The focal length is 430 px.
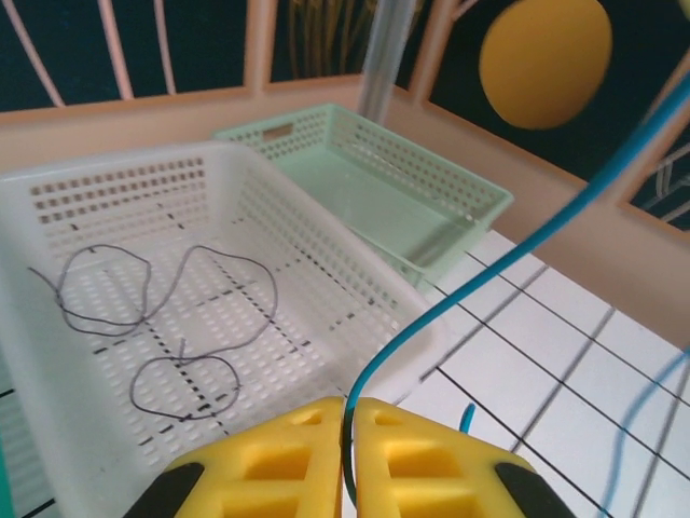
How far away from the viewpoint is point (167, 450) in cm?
31.6

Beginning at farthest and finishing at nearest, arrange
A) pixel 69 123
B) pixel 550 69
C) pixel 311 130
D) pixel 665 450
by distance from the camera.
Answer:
pixel 311 130 → pixel 550 69 → pixel 69 123 → pixel 665 450

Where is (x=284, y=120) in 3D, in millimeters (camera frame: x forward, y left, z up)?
(627, 87, 208)

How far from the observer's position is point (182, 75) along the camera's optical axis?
0.53m

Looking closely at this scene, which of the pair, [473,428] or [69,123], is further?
[69,123]

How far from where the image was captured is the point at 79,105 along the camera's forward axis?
46.4 cm

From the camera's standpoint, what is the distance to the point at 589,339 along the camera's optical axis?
0.51 meters

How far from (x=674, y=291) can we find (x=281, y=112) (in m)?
0.62

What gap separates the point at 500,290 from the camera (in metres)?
0.55

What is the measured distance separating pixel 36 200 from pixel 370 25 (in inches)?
22.28

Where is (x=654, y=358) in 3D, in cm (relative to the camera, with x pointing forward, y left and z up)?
(51.1, -37.8, -11.8)

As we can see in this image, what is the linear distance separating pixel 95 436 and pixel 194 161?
285 mm

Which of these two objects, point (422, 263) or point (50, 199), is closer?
point (50, 199)

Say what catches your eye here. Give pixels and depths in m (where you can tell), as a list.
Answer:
- blue cable (522,248)
- white basket (65,421): 0.228 m
- dark cable (147,316)

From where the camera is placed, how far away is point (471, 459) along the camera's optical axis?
65 millimetres

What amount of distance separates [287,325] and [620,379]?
1.230 feet

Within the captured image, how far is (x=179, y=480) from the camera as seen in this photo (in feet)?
0.20

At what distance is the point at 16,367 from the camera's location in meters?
0.24
